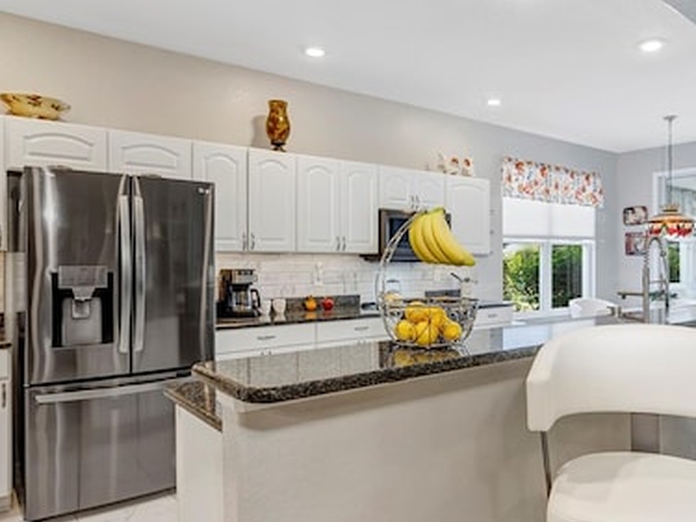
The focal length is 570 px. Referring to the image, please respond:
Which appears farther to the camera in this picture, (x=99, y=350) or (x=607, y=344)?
(x=99, y=350)

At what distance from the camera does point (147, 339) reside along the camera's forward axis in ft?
11.0

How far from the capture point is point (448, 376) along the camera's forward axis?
5.16 feet

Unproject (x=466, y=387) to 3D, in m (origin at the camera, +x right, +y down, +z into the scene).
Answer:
(0.35, 0.36, 1.61)

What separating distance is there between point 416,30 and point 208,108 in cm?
163

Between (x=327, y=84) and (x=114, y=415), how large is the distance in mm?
2855

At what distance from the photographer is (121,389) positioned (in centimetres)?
329

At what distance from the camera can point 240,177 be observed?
4.08 metres

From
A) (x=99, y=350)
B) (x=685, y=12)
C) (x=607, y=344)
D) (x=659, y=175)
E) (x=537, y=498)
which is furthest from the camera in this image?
(x=659, y=175)

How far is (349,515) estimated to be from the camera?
4.63ft

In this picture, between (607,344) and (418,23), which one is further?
(418,23)

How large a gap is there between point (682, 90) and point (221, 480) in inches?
180

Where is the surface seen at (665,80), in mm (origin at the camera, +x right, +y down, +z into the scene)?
(2451, -1396, 4095)

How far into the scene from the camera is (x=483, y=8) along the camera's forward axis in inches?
122

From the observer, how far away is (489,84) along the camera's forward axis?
14.6ft

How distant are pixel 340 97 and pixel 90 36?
180cm

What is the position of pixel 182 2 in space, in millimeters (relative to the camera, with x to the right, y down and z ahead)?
(-880, -1421, 3356)

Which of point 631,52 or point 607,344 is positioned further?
point 631,52

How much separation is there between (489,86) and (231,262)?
2.43 metres

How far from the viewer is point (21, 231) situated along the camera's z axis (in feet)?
10.4

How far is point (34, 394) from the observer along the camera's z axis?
3.13 m

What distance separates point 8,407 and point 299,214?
2.04 metres

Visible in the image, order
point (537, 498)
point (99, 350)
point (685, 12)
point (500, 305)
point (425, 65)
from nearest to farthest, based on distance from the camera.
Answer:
point (537, 498)
point (685, 12)
point (99, 350)
point (425, 65)
point (500, 305)
